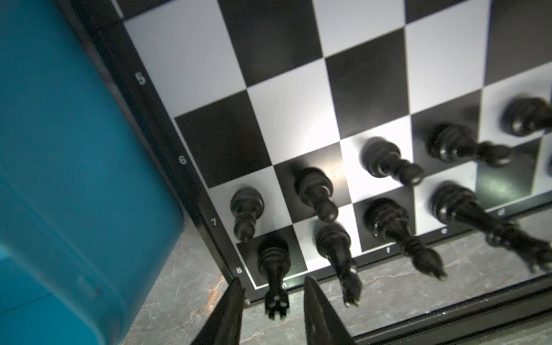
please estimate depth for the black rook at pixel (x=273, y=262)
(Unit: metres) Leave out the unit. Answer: 0.095
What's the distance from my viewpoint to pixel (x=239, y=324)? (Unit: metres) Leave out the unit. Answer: 0.083
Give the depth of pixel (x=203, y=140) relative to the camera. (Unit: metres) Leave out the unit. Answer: 0.081
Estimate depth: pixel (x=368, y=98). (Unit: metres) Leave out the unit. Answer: 0.080
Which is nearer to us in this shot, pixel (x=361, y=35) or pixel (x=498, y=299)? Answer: pixel (x=361, y=35)
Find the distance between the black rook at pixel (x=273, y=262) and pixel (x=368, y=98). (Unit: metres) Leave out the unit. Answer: 0.082
